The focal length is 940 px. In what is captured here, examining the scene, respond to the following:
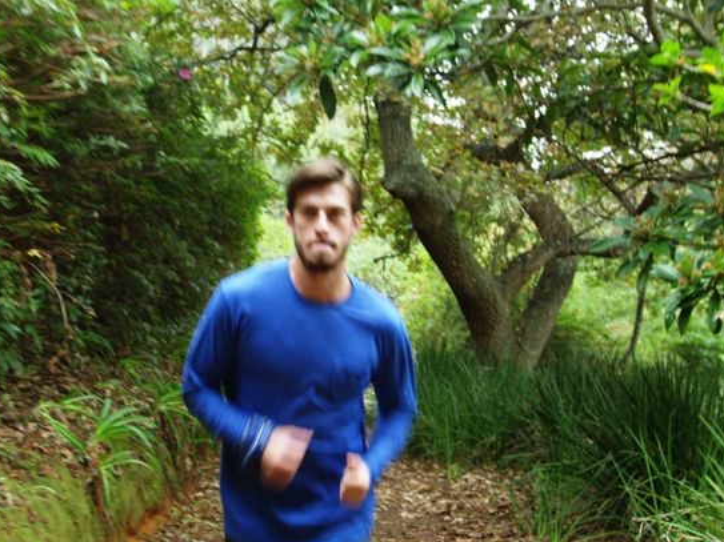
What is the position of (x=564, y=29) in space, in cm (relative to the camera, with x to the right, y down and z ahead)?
(150, -179, 700)

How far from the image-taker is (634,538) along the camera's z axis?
5.69 metres

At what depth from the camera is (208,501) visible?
7230mm

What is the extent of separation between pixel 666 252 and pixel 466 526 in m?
3.09

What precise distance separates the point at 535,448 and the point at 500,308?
3.33m

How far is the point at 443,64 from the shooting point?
528 centimetres

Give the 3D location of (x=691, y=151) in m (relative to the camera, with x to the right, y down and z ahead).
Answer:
(2.23, -0.82, 6.47)

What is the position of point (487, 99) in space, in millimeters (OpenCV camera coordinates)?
(1131, -1559, 8544)

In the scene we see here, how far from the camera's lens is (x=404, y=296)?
19406 millimetres

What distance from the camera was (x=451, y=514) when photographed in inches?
284

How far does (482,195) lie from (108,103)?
5.12m

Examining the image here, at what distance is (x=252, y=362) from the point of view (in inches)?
106

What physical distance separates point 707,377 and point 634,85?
2.00 meters

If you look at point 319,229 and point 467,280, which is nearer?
point 319,229

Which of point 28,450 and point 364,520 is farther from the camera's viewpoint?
point 28,450

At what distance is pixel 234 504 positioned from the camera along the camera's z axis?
9.09 ft

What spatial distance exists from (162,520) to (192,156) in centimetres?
320

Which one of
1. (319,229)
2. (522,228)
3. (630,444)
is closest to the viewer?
(319,229)

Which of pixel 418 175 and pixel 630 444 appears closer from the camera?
pixel 630 444

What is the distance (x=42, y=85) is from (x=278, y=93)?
306 cm

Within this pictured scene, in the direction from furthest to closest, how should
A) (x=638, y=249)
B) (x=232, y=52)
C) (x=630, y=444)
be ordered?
(x=232, y=52) → (x=630, y=444) → (x=638, y=249)

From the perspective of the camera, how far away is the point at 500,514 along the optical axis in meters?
6.90

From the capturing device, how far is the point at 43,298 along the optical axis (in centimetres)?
598
